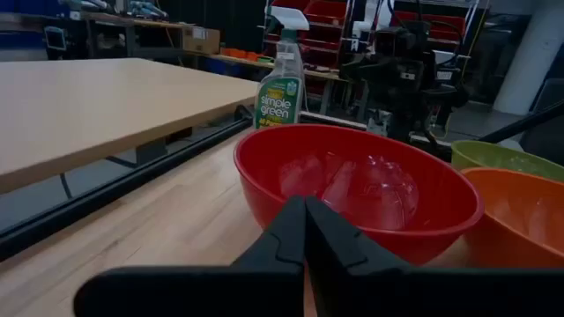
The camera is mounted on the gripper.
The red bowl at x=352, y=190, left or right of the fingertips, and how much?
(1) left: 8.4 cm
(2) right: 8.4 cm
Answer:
2
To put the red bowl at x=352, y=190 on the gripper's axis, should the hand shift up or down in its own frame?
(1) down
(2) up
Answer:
1
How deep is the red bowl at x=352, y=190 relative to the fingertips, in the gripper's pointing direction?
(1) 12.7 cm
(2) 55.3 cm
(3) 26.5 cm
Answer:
3
